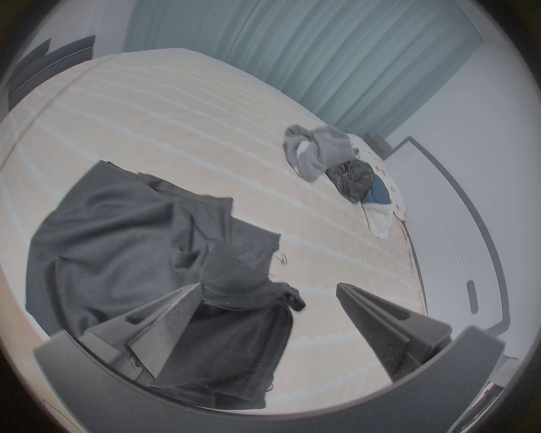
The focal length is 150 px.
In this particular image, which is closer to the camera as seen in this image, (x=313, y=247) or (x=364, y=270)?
(x=313, y=247)

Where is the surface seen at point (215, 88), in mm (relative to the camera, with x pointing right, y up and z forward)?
(-189, 436, 385)

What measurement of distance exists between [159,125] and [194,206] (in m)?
0.20

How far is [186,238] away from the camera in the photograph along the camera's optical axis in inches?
5.71

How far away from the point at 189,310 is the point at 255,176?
0.758 feet

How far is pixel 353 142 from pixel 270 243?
3.584 feet

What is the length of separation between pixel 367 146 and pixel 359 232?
929mm

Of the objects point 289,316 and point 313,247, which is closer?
point 289,316

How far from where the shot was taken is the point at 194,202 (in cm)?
16.6

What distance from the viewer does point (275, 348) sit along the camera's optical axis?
133 mm

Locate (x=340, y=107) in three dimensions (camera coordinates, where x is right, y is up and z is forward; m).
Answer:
(0.656, 1.018, 1.108)

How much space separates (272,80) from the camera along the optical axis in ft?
3.32

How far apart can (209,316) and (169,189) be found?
0.14m

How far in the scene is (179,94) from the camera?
0.914 ft

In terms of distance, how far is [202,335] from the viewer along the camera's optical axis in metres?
0.11

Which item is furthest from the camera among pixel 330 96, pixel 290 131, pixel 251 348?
pixel 330 96

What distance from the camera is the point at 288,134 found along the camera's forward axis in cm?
41.0

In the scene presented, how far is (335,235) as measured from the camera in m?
0.30

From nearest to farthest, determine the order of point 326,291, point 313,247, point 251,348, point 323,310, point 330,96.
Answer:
1. point 251,348
2. point 323,310
3. point 326,291
4. point 313,247
5. point 330,96

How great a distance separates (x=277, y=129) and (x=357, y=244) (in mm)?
406

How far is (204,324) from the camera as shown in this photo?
11.5 centimetres

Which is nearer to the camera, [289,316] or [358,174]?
[289,316]

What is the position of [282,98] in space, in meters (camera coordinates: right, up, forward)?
(0.072, 0.714, 0.738)
